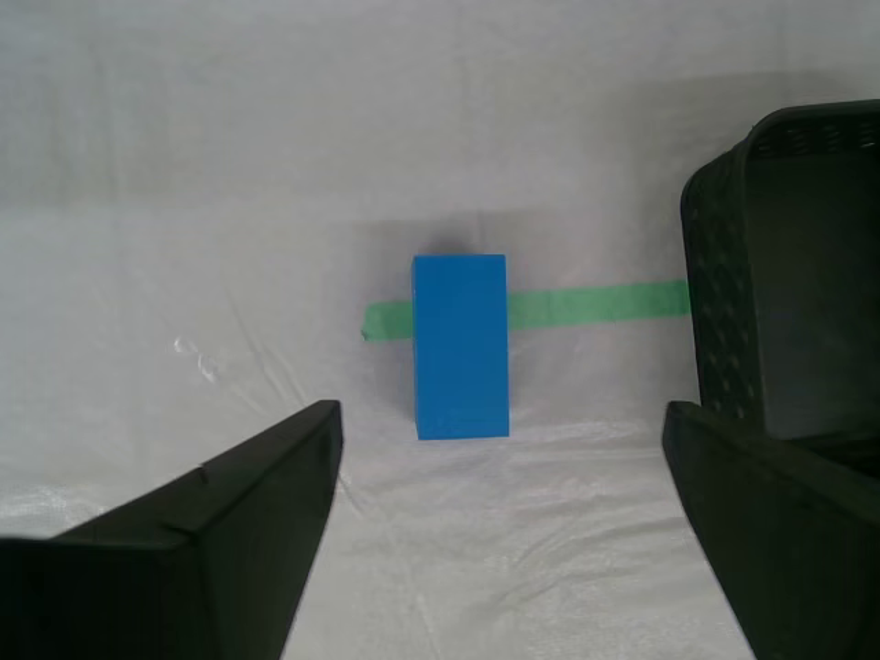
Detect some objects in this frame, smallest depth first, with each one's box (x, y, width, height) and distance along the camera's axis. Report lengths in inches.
blue rectangular box: [412, 254, 98, 186], 9.2 in
green tape strip: [362, 280, 328, 61], 10.5 in
black plastic basket: [681, 102, 199, 337], 11.3 in

